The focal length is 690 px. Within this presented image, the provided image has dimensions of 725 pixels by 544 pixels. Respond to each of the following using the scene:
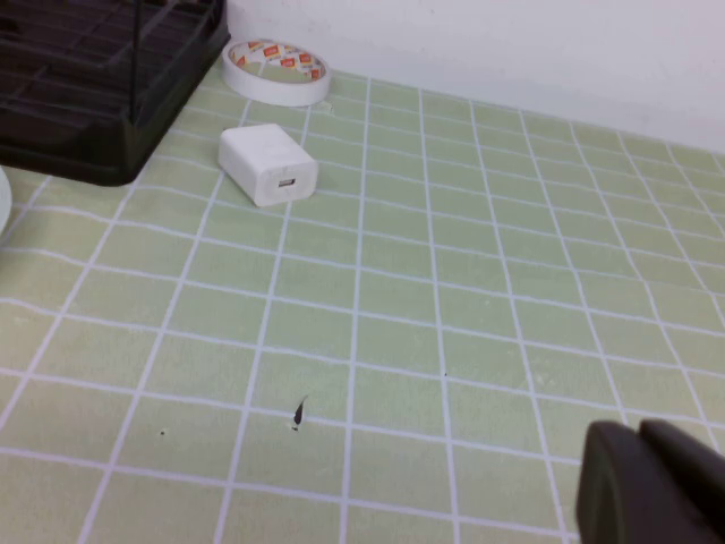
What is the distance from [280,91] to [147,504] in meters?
0.371

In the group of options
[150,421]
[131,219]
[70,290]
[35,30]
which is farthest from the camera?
[35,30]

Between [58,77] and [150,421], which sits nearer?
[150,421]

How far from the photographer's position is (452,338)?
39.2cm

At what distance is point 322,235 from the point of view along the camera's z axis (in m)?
0.438

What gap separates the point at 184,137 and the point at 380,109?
7.25 inches

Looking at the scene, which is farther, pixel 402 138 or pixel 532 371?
pixel 402 138

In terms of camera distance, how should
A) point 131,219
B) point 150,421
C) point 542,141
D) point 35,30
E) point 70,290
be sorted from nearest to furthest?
1. point 150,421
2. point 70,290
3. point 131,219
4. point 35,30
5. point 542,141

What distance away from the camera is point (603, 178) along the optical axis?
0.590 metres

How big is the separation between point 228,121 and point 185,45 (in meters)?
0.065

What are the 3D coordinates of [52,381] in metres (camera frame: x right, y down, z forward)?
(-0.137, 0.042, 0.309)

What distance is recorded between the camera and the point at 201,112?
519 mm

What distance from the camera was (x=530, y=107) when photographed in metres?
0.671

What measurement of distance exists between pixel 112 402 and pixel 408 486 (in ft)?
0.451

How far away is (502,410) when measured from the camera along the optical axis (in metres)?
0.359

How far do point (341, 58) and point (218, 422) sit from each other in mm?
435

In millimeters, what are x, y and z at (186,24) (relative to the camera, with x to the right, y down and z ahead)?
(-144, -218, 575)

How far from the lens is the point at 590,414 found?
372 mm

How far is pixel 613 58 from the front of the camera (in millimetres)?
641

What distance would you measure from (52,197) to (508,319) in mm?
278

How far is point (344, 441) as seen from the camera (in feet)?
1.053

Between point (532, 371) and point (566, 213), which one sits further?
point (566, 213)

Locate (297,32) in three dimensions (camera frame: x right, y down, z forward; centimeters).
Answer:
(-5.8, -23.4, 63.6)
